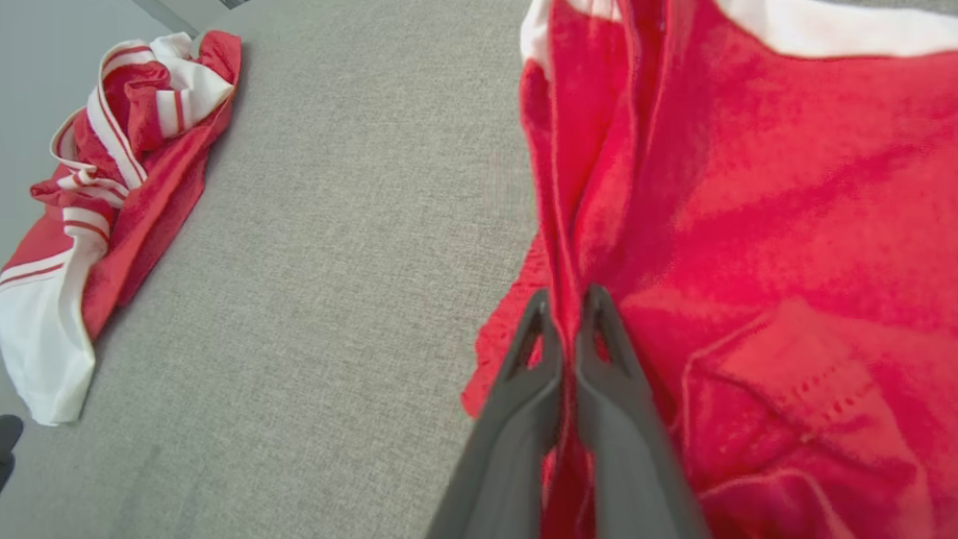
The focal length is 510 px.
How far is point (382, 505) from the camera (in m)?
0.178
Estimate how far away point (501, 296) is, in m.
0.189
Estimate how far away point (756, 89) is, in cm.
16.1
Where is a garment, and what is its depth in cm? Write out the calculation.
Position in the image: (120, 194)
Edges: (47, 179), (166, 246)
Size in the image = √((166 - 47)² + (246 - 179)²) = 137 px
Actual size ≈ 7.8 cm
Depth = focal length × actual size / size in the image = 510 × 7.8 / 137 = 29.0 cm
